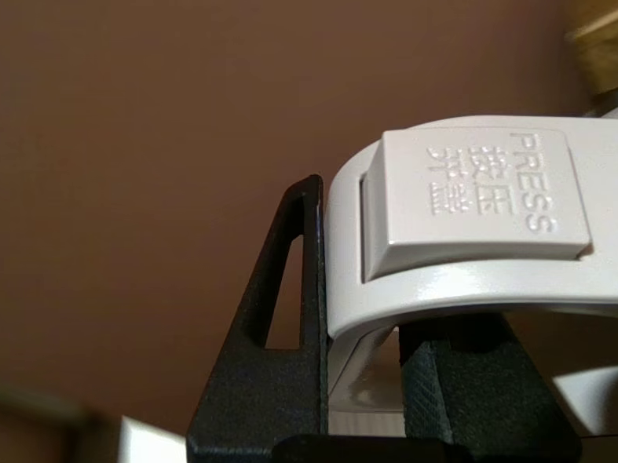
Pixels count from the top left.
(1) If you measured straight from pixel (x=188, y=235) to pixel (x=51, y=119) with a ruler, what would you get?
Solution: Approx. 16.4 cm.
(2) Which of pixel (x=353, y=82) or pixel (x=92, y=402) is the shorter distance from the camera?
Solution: Pixel (x=353, y=82).
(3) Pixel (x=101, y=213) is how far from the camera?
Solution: Approx. 47.4 cm.
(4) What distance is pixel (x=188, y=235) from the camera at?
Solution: Approx. 51.3 cm.
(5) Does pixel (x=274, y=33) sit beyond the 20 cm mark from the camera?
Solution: Yep.
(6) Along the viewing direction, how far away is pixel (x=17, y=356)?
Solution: Approx. 56.2 cm.
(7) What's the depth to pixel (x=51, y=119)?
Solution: Approx. 40.8 cm.
